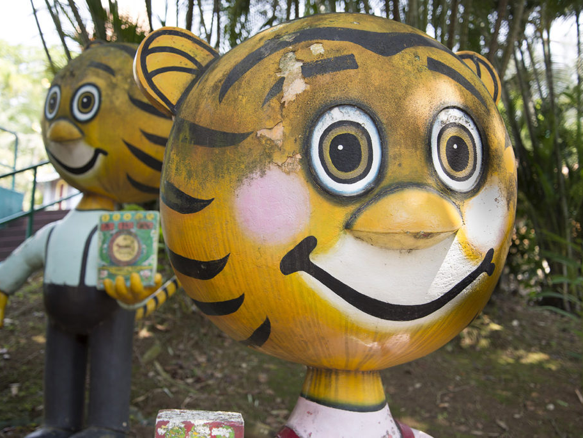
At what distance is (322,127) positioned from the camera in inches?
48.2

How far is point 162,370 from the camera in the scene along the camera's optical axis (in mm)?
3861

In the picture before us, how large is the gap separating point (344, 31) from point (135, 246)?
4.48 ft

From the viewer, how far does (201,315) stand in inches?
171

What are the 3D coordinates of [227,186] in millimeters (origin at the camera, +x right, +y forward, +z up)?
(-157, 1272, 79)

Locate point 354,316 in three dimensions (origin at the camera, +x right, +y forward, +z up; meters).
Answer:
(0.15, 1.26, -0.23)

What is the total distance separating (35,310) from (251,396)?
261 centimetres

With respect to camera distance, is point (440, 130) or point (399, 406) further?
point (399, 406)

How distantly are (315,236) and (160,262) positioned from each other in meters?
3.83

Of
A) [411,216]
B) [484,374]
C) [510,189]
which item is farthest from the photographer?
[484,374]

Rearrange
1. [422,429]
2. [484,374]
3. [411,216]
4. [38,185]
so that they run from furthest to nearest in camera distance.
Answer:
[38,185]
[484,374]
[422,429]
[411,216]

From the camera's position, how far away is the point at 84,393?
247 cm

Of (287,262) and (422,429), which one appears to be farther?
(422,429)

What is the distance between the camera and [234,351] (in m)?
4.23

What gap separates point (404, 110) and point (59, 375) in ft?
6.52

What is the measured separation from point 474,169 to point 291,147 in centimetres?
46

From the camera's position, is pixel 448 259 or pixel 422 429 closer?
pixel 448 259

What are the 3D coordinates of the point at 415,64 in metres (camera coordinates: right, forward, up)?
(0.32, 1.33, 0.39)

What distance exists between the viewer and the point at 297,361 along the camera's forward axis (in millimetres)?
1442

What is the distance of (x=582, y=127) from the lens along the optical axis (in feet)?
21.3

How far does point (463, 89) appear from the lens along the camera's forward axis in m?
1.36

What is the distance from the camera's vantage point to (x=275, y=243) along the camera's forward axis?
122cm

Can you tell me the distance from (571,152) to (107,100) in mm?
4792
